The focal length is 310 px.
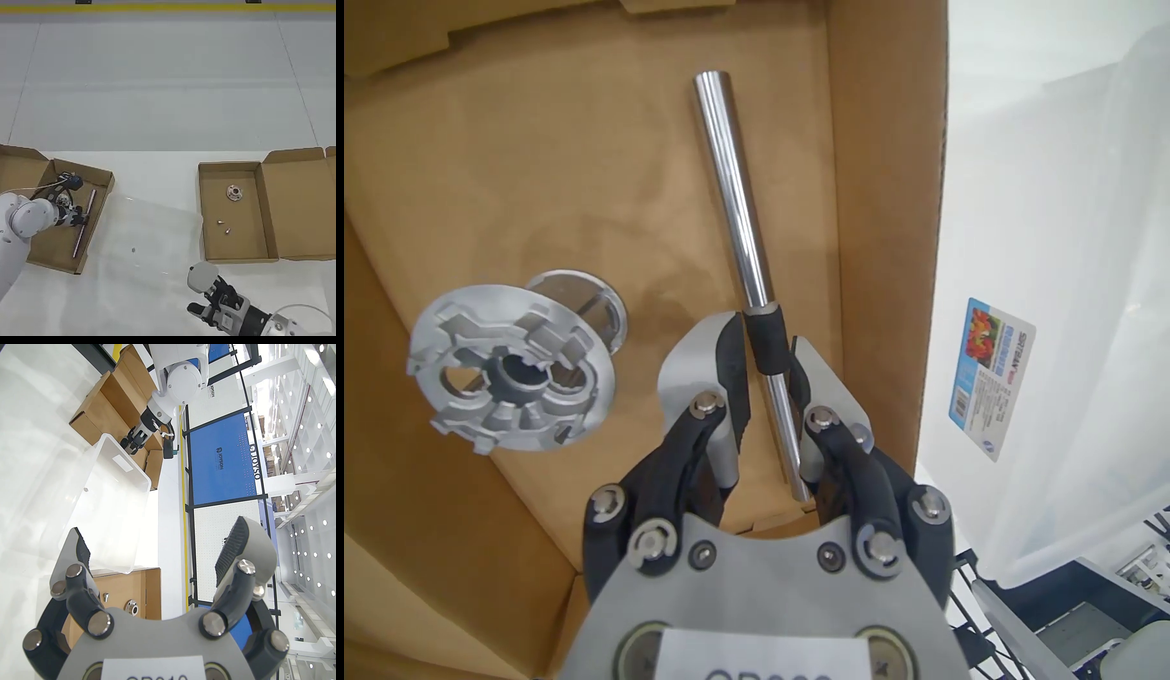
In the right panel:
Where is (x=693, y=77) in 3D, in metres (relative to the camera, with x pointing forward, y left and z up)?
(0.110, 0.021, 0.099)

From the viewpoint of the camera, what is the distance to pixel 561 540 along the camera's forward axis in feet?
0.65

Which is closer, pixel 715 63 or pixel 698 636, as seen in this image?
pixel 698 636

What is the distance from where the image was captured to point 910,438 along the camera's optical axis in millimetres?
142

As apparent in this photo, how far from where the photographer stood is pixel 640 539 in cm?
6.0

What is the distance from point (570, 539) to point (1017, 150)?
1.140ft

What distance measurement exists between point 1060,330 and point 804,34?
9.55 inches

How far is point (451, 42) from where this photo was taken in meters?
0.09

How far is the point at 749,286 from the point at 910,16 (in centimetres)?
10.0

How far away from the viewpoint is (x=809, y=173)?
0.440 feet

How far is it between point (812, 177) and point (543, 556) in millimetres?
264

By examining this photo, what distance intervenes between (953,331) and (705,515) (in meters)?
0.18

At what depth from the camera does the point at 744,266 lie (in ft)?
0.43

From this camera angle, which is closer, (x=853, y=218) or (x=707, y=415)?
(x=707, y=415)

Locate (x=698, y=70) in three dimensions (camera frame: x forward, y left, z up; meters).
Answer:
(0.110, 0.019, 0.102)

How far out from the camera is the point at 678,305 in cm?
14.9

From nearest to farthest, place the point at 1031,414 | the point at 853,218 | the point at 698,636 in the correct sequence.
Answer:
the point at 698,636
the point at 853,218
the point at 1031,414

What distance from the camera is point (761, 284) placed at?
0.13 meters

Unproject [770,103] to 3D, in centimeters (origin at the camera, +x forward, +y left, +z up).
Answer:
(11.9, -0.8, 9.5)

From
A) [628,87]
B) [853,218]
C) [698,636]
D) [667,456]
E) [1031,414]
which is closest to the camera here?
[698,636]

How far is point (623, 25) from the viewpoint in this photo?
9.9 centimetres

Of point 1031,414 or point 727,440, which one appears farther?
point 1031,414

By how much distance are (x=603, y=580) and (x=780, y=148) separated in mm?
152
